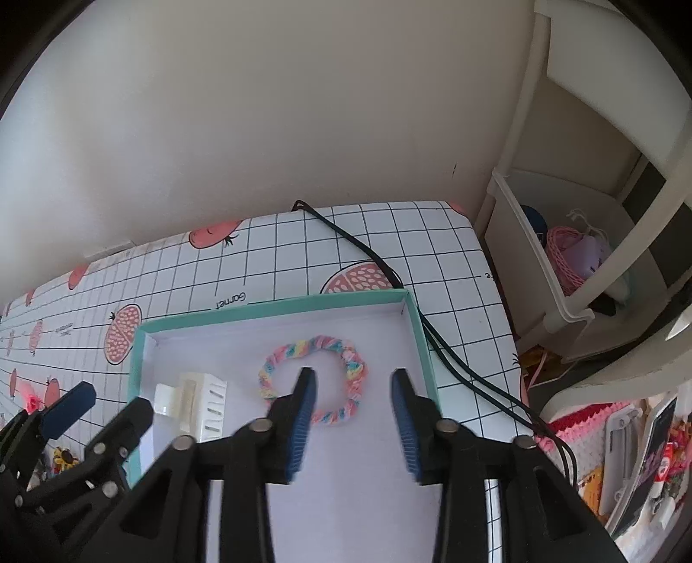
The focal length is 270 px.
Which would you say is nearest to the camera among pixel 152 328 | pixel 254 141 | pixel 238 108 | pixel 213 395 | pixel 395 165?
pixel 213 395

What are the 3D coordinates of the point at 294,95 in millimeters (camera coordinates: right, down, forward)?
(-54, -205, 201)

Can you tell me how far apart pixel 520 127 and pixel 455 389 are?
0.282 m

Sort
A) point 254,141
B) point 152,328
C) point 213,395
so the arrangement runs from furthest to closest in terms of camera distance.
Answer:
1. point 254,141
2. point 152,328
3. point 213,395

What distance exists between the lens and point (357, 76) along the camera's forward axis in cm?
18.8

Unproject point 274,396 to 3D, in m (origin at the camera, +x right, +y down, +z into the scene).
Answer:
(-0.049, 0.061, 0.162)

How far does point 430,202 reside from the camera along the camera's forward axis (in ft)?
0.831

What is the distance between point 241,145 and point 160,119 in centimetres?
10.7

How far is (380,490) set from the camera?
0.452 feet

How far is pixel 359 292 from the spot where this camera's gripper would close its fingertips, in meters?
0.064

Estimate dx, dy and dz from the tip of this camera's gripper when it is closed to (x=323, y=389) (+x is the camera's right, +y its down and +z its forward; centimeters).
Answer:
(-1.8, 2.0, 4.0)

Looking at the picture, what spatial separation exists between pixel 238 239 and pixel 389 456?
22.5 cm

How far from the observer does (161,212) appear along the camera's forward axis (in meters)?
0.291

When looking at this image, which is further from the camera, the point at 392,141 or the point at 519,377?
the point at 392,141

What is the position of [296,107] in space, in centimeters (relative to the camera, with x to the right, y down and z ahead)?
(-5.3, -19.8, 21.2)

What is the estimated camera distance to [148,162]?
0.222 metres

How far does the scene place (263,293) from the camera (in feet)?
0.691

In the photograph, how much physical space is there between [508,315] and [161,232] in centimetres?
50.2

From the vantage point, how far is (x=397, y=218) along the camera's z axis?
241mm

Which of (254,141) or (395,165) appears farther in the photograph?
(395,165)

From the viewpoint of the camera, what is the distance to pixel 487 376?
6.72 inches

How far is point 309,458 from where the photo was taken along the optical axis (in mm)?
149

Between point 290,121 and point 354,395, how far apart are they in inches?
10.41

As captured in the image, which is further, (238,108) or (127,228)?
(127,228)

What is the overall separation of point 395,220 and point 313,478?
223 mm

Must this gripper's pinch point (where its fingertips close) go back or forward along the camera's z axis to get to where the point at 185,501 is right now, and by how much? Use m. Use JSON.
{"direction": "back", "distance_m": 0.087}

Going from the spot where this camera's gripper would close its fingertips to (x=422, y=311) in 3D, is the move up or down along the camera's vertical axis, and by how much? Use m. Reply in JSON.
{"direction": "up", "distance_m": 0.031}
